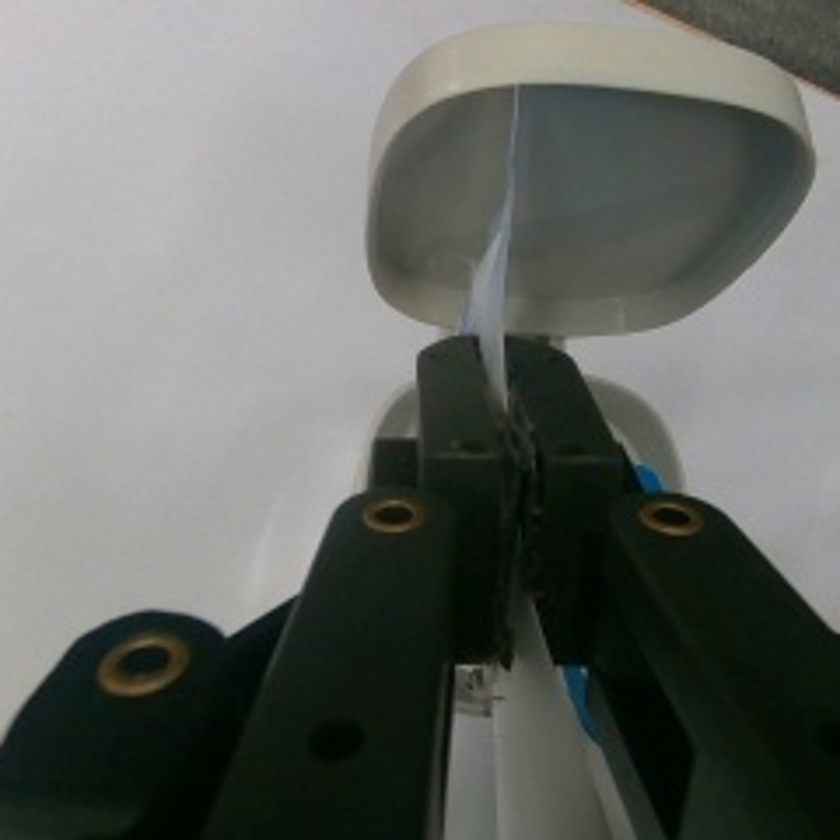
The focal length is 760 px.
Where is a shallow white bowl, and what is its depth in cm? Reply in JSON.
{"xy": [589, 194], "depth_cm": 13.8}
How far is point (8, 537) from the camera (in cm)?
24.6
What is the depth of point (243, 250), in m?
0.288
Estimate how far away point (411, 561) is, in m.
0.072
